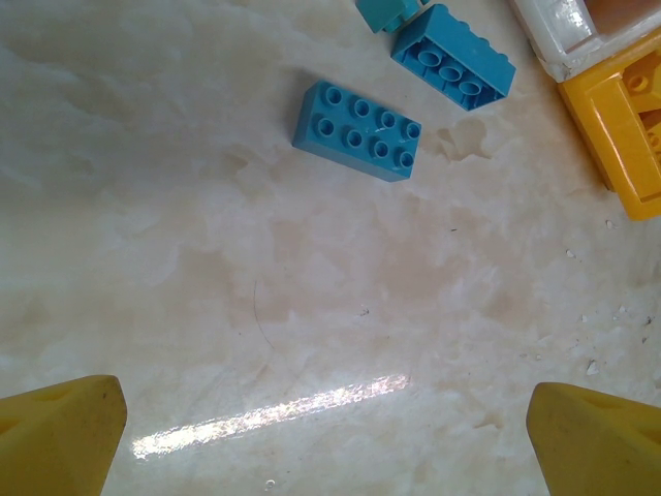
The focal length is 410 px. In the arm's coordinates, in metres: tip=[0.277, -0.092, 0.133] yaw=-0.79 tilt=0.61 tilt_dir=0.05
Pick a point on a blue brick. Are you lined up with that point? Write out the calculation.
Blue brick: pixel (347, 129)
Spot straight below the gripper: (223, 316)
Error right in the image: about 0.057 m
Error up in the image: about 0.094 m
Image right, in the arm's axes = (cos(yaw), sin(yaw)) = (cos(-0.79), sin(-0.79)) = (0.704, -0.710)
Image up, in the arm's axes = (-sin(yaw), cos(yaw)) = (0.710, 0.704)
Move = error right * image right + error up * image up = 0.057 * (0.704, -0.710) + 0.094 * (0.710, 0.704) = (0.107, 0.026) m
Target = tip + move = (0.277, -0.092) + (0.107, 0.026) = (0.384, -0.066) m
Distance to move = sqrt(0.107^2 + 0.026^2) = 0.110 m
Lined up (within 0.02 m)? 0.110 >= 0.02, so no
